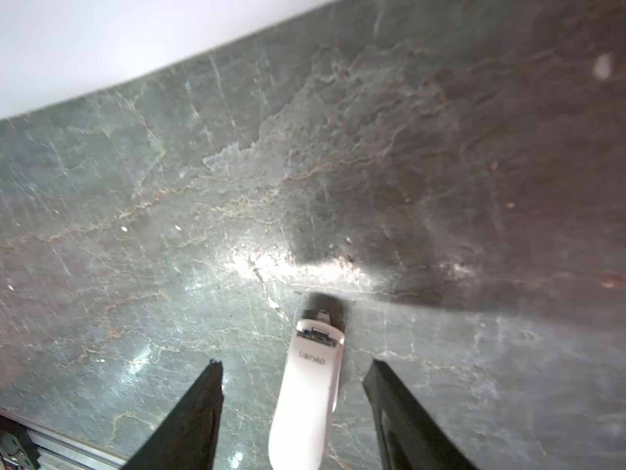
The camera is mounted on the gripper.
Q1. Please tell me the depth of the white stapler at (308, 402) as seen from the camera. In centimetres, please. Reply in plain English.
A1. The estimated depth of the white stapler at (308, 402) from the camera is 11.4cm.

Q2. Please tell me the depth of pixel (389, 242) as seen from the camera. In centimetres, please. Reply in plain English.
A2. The estimated depth of pixel (389, 242) from the camera is 11.1cm.

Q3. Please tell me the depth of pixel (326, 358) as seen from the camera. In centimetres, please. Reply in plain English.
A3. The estimated depth of pixel (326, 358) from the camera is 11.6cm.

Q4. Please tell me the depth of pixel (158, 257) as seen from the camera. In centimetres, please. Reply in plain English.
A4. The estimated depth of pixel (158, 257) from the camera is 14.6cm.

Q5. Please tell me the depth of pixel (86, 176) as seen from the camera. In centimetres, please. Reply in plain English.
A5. The estimated depth of pixel (86, 176) from the camera is 13.8cm.

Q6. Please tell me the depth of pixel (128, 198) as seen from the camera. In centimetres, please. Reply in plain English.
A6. The estimated depth of pixel (128, 198) from the camera is 13.6cm.

